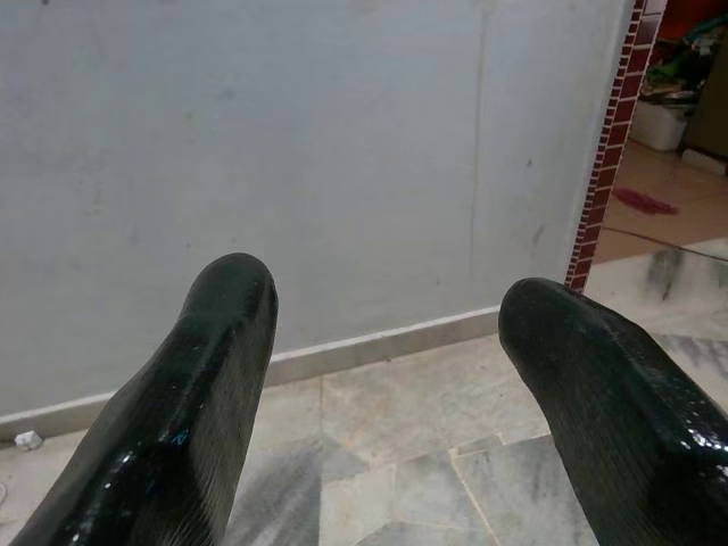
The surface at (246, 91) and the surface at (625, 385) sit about 818 mm from each other.
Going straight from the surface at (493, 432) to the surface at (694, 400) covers 999 mm.
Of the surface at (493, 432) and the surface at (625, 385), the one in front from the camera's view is the surface at (625, 385).
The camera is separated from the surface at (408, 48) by 807 mm.
